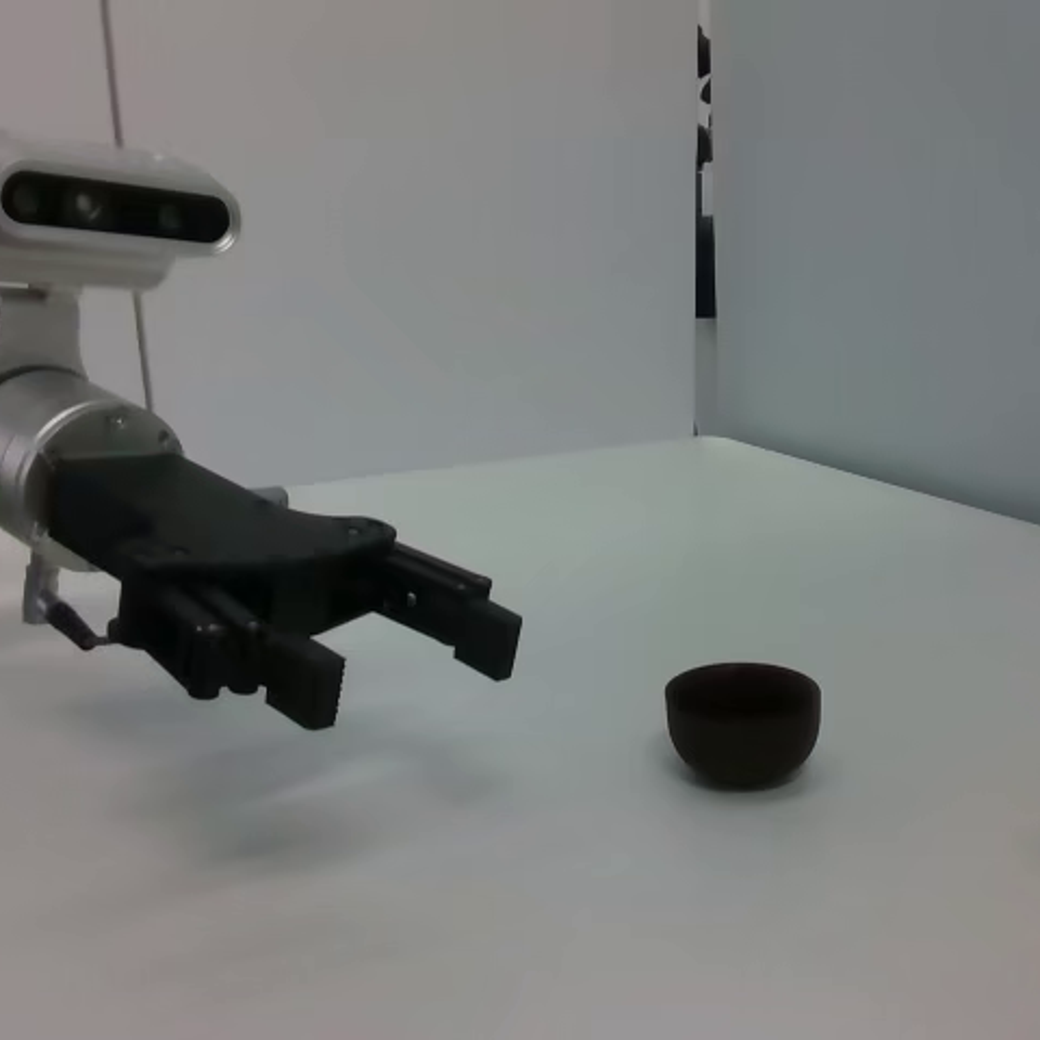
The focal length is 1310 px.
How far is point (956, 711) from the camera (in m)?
0.485
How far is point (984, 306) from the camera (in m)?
0.758
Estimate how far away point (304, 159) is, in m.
0.820
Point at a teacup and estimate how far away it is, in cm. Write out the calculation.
Position in the image: (744, 724)
Edges: (668, 726), (820, 726)
Span in pixels = 820 - 668 = 152 px
Physical span ~ 4.9 cm
Depth = focal length * physical span / span in pixels = 1310 * 4.9 / 152 = 42.2 cm
